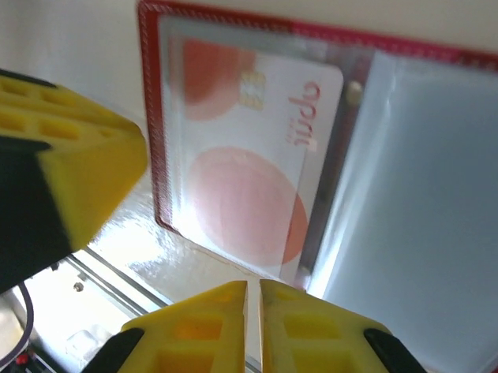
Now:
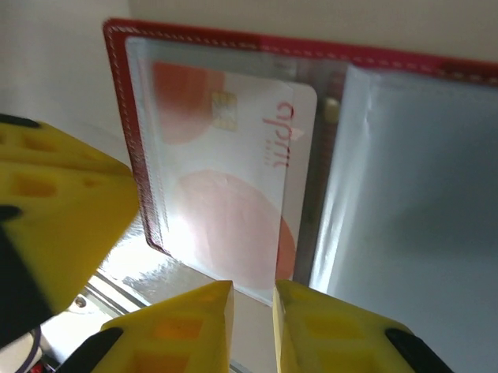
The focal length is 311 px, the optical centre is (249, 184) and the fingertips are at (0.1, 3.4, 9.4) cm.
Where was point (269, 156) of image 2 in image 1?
[291, 134]
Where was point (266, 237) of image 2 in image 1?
[279, 216]
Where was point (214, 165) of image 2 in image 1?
[235, 142]
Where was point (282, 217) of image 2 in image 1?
[298, 194]
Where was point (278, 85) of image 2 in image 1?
[308, 66]
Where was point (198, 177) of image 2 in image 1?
[217, 154]
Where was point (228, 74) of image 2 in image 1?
[259, 54]
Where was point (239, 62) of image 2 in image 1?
[270, 44]
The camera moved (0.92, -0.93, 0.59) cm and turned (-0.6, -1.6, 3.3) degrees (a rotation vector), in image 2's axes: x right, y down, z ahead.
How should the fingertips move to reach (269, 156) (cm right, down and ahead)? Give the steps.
In image 1: (291, 134)
Lens distortion: small
Corrected for the turn = (291, 134) rotated by (0.6, 1.6, -3.3) degrees = (297, 128)
Shift in x = 297 - 269 = 28 px
Pixels from centre = 297 - 249 = 48 px
Depth = (focal length × move right - pixels from centre × move ahead) / shift = (311 × 0.92 - 48 × 0.59) / 28 = (286.12 - 28.32) / 28 = 257.8 / 28 = 9.2 cm
Right of the camera = (x - centre x) × depth / focal length = (269 - 249) × 9.2 / 311 = 0.6 cm
Down from the camera = (y - centre y) × depth / focal length = (156 - 184) × 9.2 / 311 = -0.8 cm
From the fingertips = (right, down, depth) - fingertips = (0.6, -0.8, 9.2) - (0.1, 3.4, 9.4) = (0.5, -4.2, -0.2) cm
Between the fingers? no
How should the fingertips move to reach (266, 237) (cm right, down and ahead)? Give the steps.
In image 1: (279, 216)
Lens distortion: small
Corrected for the turn = (279, 216) rotated by (0.6, 1.6, -3.3) degrees = (289, 211)
Shift in y = 211 - 237 = -26 px
Pixels from centre = 211 - 184 = 27 px
Depth = (focal length × move down - pixels from centre × move ahead) / shift = (311 × (-0.93) - 27 × 0.59) / (-26) = (-289.23 - 15.93) / (-26) = -305.16 / (-26) = 11.7 cm
Right of the camera = (x - centre x) × depth / focal length = (266 - 249) × 11.7 / 311 = 0.6 cm
Down from the camera = (y - centre y) × depth / focal length = (237 - 184) × 11.7 / 311 = 2.0 cm
From the fingertips = (right, down, depth) - fingertips = (0.6, 2.0, 11.7) - (0.1, 3.4, 9.4) = (0.5, -1.4, 2.3) cm
Between the fingers? no
